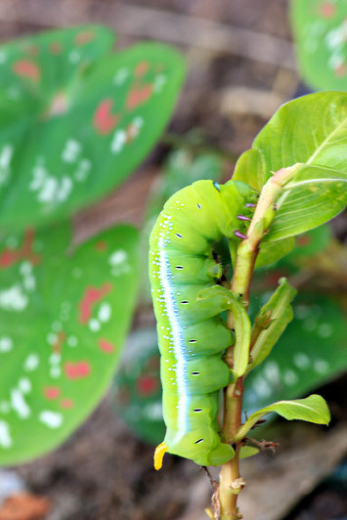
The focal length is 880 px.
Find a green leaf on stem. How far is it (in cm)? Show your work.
Pixel: (291, 412)
Opposite edges: (241, 427), (327, 405)
Size in the image = √((327 - 241)² + (427 - 405)²) = 89 px
Physical size ≈ 2.0 cm
Depth = focal length × physical size / size in the image = 880 × 2.0 / 89 = 19.8 cm
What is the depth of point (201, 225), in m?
0.22
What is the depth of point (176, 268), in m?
0.22
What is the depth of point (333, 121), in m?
0.20
